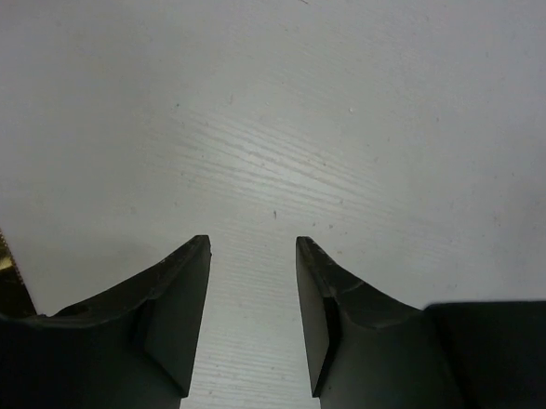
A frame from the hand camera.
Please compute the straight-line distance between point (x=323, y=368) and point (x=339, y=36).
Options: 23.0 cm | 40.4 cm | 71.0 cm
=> 23.0 cm
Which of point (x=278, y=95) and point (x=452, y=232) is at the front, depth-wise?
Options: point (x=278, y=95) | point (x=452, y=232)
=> point (x=278, y=95)
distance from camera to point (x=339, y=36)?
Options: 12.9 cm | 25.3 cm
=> 25.3 cm
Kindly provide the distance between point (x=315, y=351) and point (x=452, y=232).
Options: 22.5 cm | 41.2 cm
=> 22.5 cm
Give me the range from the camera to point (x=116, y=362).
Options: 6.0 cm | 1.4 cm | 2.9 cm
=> 6.0 cm
